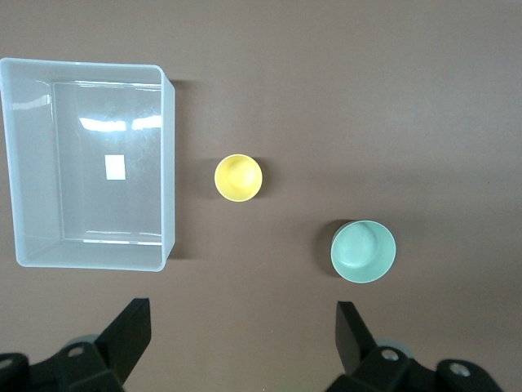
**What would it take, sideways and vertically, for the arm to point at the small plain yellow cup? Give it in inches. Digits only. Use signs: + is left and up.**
[1.5, 2.7]

